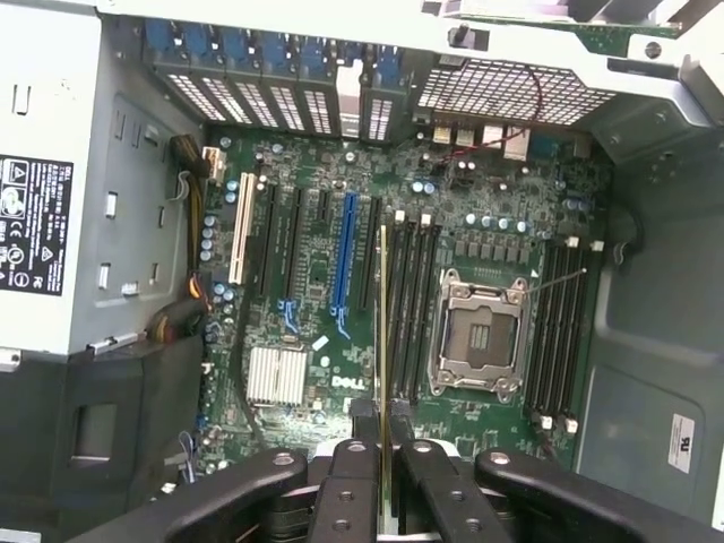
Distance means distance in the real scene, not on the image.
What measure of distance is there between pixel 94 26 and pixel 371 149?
0.204 meters

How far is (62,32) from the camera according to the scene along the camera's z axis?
209 millimetres

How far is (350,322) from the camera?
1.193 feet

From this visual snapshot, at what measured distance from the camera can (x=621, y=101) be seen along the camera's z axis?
0.262 meters

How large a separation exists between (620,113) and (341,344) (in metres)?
0.252

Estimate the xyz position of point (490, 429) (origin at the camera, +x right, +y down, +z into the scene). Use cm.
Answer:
(10.7, 12.6, 36.7)

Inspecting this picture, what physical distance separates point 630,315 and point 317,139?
27.5cm

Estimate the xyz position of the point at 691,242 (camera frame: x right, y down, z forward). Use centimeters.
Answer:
(20.6, -2.1, 27.4)

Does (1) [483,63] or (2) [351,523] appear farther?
(1) [483,63]

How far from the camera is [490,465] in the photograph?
100 millimetres

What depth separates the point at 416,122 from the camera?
336mm

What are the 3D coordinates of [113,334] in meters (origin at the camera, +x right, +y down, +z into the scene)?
(-0.144, 0.033, 0.257)

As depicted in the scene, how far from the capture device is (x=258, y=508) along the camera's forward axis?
93 millimetres

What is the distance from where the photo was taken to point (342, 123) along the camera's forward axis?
320mm

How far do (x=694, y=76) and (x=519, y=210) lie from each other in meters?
0.155

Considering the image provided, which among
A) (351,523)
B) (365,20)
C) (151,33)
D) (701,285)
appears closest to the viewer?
(351,523)

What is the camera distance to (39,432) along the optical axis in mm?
214

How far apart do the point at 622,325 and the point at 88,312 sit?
0.356 m

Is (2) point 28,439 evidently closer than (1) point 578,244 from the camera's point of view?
Yes

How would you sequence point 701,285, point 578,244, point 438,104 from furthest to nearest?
point 578,244 → point 438,104 → point 701,285

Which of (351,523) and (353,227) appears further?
(353,227)

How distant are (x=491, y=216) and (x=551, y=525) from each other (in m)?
0.297

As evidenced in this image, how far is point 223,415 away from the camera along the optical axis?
1.198 feet
